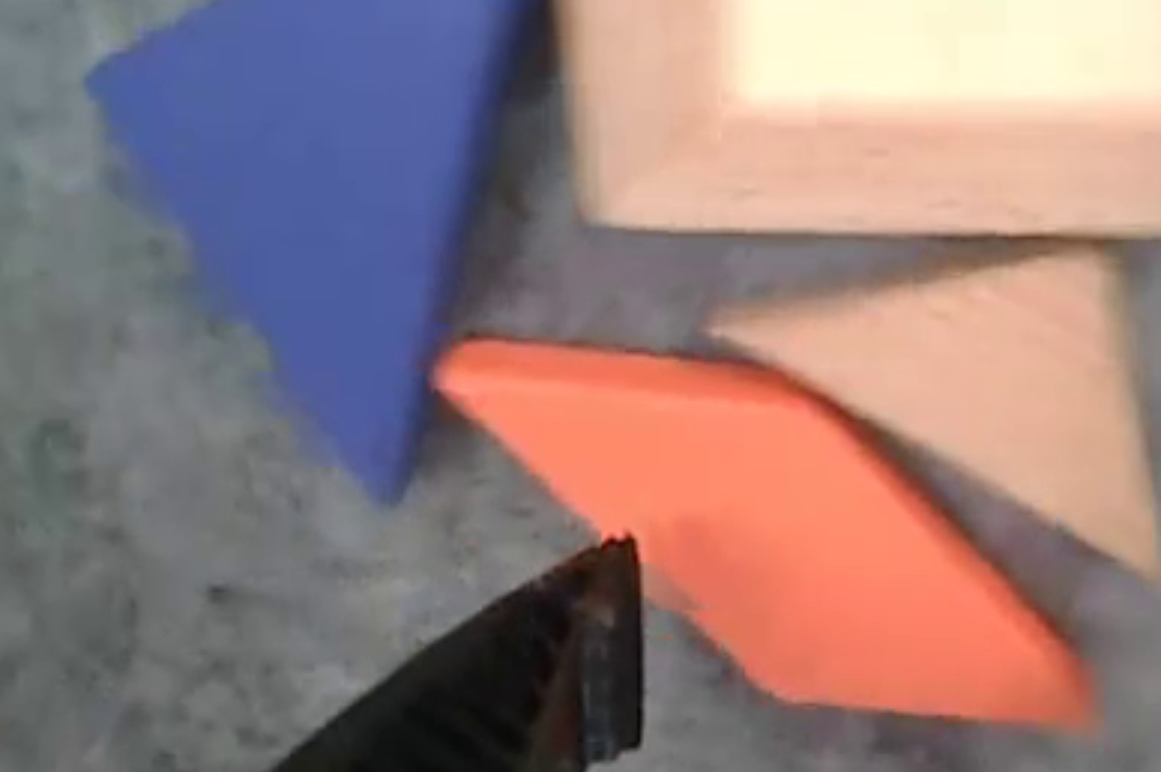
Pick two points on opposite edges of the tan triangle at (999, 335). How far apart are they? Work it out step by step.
Real size ≈ 2.3 cm
Edges: (934, 453), (1051, 244)
Size in the image = √((1051 − 934)² + (453 − 244)²) = 240 px
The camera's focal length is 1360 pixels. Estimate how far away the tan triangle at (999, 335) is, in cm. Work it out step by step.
Distance = focal length × real size / size in the image = 1360 × 2.3 / 240 = 13.0 cm
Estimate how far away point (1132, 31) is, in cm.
11.6
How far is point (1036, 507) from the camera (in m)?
0.132
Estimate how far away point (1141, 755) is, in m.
0.158
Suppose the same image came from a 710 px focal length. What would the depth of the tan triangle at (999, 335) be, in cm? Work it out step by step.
Distance = focal length × real size / size in the image = 710 × 2.3 / 240 = 6.8 cm
